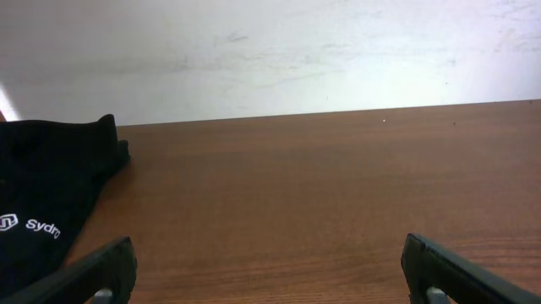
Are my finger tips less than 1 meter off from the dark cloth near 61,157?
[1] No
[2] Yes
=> 2
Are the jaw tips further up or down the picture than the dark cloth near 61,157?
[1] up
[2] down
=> 2
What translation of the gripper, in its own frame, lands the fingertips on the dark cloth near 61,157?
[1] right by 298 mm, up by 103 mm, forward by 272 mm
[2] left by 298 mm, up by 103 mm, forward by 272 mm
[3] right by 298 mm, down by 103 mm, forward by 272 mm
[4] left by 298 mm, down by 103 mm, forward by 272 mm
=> 4
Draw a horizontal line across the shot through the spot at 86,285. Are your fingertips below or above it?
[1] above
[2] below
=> 1
